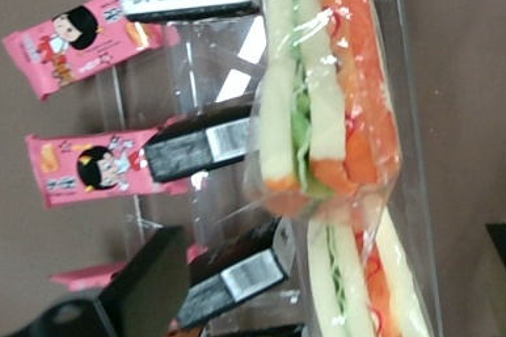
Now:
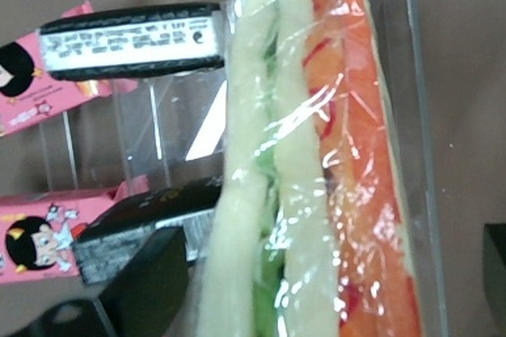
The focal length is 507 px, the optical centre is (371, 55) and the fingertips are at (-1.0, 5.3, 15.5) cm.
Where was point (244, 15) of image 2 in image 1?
out of view
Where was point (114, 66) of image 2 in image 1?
[174, 10]
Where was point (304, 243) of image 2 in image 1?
[322, 90]
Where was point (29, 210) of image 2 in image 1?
[95, 141]
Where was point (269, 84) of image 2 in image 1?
[294, 4]
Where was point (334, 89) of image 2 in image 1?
[340, 4]
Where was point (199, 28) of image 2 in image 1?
out of view
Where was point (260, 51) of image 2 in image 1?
out of view
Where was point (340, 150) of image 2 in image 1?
[344, 40]
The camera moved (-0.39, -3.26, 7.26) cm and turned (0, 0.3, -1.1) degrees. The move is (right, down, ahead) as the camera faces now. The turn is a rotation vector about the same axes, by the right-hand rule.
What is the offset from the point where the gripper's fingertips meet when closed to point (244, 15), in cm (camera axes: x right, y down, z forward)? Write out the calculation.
Match in image 1: out of view, so can't triangulate
Depth by eye: about 18.0 cm
Right of the camera = (x - centre x) * depth / focal length = (244 - 371) * 18.0 / 507 = -4.5 cm
Down from the camera = (y - centre y) * depth / focal length = (15 - 55) * 18.0 / 507 = -1.4 cm
From the fingertips = (right, down, depth) - fingertips = (-4.5, -1.4, 18.0) - (-1.0, 5.3, 15.5) = (-3.5, -6.7, 2.5) cm
If I closed now, would that point be between the fingertips? no
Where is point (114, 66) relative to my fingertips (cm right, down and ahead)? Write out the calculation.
Match in image 1: (174, 10)
Lens distortion: small
Corrected for the turn = (174, 10) rotated by (0, -0.3, 1.1) degrees = (172, 6)
Shift in y = 6 - 66 = -60 px
Pixels from centre = 6 - 55 = -49 px
Depth = (focal length * move down - pixels from centre * move ahead) / shift = (507 * (-3.26) - (-49) * 7.26) / (-60) = (-1652.82 - (-355.74)) / (-60) = -1297.08 / (-60) = 21.6 cm
Right of the camera = (x - centre x) * depth / focal length = (114 - 371) * 21.6 / 507 = -10.9 cm
Down from the camera = (y - centre y) * depth / focal length = (66 - 55) * 21.6 / 507 = 0.5 cm
From the fingertips = (right, down, depth) - fingertips = (-10.9, 0.5, 21.6) - (-1.0, 5.3, 15.5) = (-9.9, -4.8, 6.1) cm
If I closed now, would that point be between the fingertips? no
